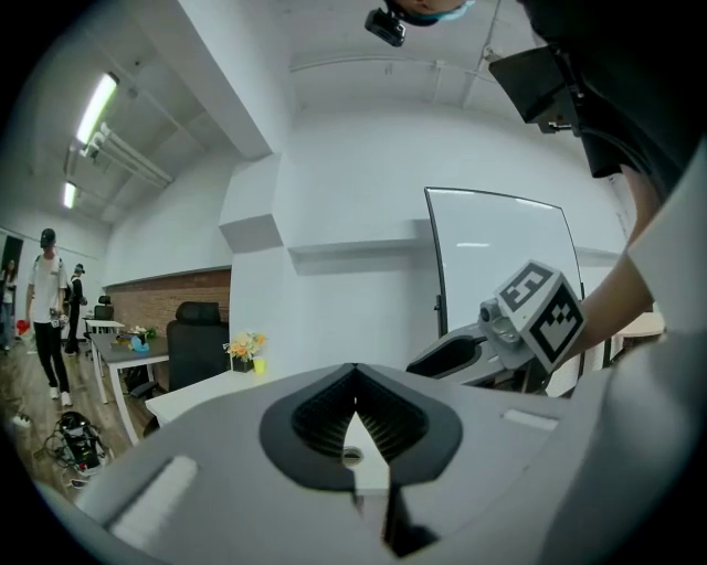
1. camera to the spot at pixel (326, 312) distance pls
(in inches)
41.4
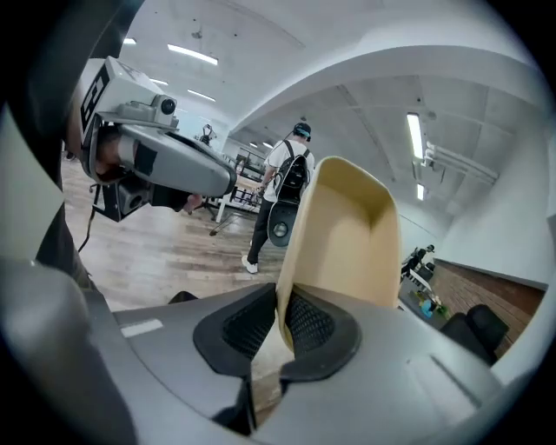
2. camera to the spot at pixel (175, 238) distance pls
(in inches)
50.5
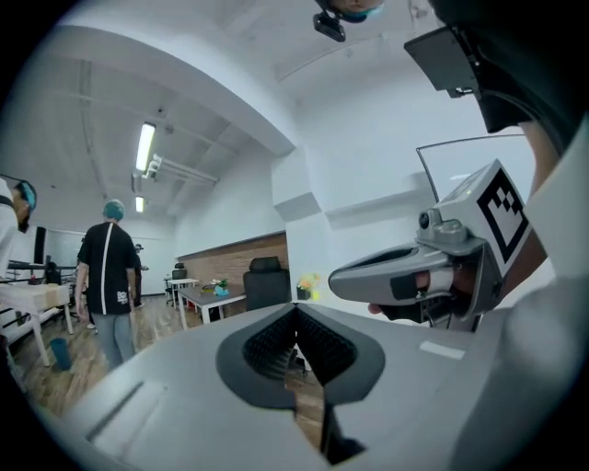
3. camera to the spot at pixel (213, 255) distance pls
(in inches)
101.5
